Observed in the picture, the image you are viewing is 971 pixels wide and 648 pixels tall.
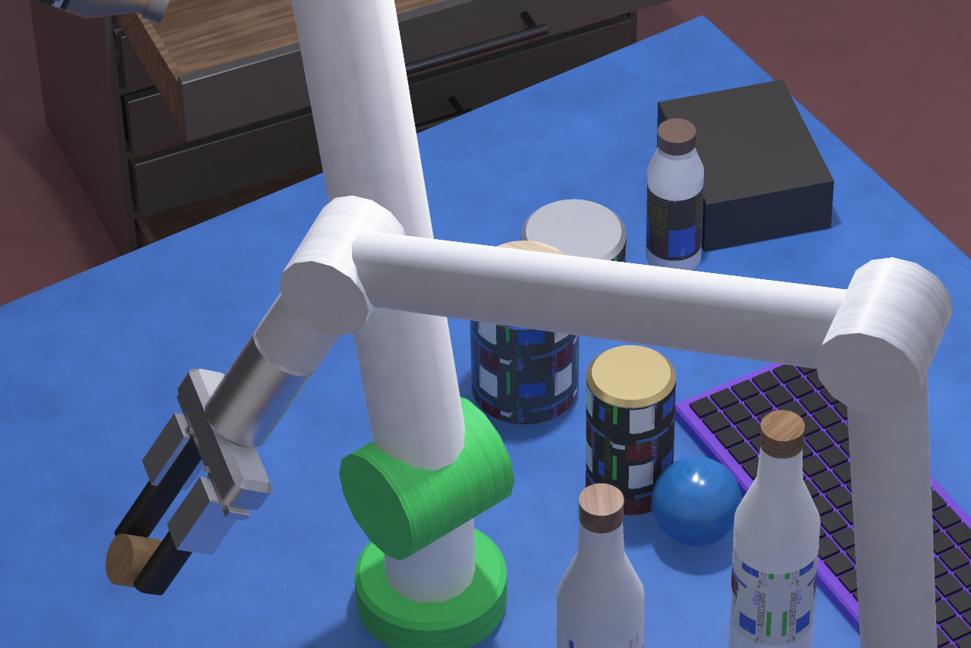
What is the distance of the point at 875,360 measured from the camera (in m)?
1.885

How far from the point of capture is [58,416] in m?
2.775

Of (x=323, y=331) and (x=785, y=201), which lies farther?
(x=785, y=201)

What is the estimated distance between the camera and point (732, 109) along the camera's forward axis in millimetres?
2950

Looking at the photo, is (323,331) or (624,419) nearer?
(323,331)

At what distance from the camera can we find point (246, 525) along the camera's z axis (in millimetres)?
2687

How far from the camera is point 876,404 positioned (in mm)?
1906

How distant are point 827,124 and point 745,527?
155.4 centimetres

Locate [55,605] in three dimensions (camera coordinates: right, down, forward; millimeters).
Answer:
(-317, 207, 2631)

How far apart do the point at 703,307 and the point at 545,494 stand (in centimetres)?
75.9

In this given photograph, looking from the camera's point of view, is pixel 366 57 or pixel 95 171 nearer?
pixel 366 57

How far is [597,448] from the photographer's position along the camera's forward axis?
8.691ft

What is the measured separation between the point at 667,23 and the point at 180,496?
1542mm

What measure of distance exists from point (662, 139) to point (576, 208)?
0.121m

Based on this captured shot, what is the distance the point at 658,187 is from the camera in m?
2.826

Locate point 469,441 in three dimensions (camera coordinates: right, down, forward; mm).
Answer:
(-11, 82, 2511)

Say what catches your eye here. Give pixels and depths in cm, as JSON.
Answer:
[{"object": "can", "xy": [630, 423], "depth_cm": 261.5}]

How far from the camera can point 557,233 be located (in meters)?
2.869
